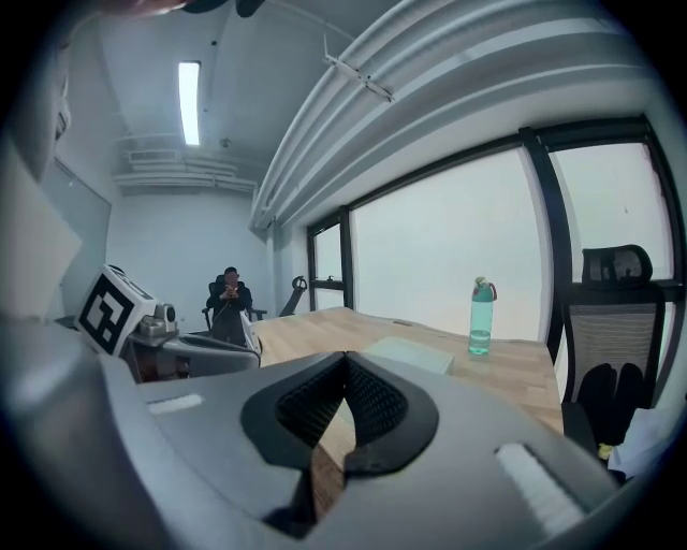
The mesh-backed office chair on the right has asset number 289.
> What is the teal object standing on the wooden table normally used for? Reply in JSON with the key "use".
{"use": "holding drinks"}
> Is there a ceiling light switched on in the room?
Yes, a long ceiling light is switched on.
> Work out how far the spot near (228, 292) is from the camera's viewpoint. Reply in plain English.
It's 1.73 meters away.
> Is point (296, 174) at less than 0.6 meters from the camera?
no
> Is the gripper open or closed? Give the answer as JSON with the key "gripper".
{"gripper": "open"}
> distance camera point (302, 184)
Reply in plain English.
It's 1.57 meters away.
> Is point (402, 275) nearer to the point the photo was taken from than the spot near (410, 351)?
no
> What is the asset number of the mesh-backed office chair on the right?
The chair's asset number is 289.
